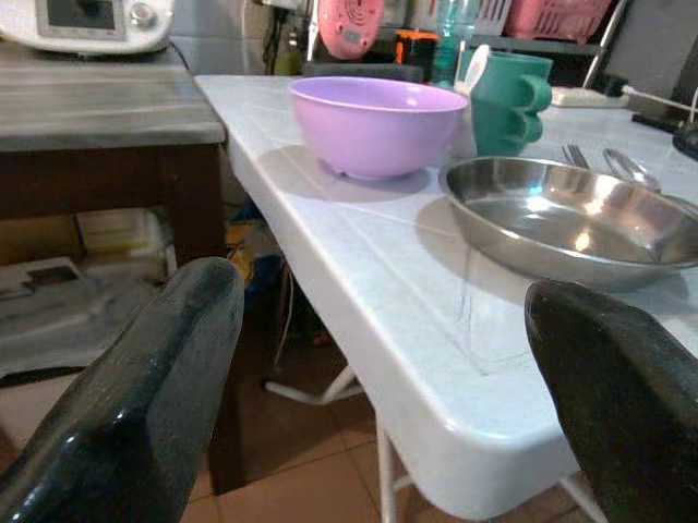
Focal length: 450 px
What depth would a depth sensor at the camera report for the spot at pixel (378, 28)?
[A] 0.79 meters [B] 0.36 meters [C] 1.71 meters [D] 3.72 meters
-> A
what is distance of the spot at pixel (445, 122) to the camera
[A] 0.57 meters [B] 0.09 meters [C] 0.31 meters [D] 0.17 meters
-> C
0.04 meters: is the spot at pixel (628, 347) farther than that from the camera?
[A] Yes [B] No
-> A
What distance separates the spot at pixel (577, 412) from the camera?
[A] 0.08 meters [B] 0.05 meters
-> A
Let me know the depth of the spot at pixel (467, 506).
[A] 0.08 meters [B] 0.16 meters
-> B
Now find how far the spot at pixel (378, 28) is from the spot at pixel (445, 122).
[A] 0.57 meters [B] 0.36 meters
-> A
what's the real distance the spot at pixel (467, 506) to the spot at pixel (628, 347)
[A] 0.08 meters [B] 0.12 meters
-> B
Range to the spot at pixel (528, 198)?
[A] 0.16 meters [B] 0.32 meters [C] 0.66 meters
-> B
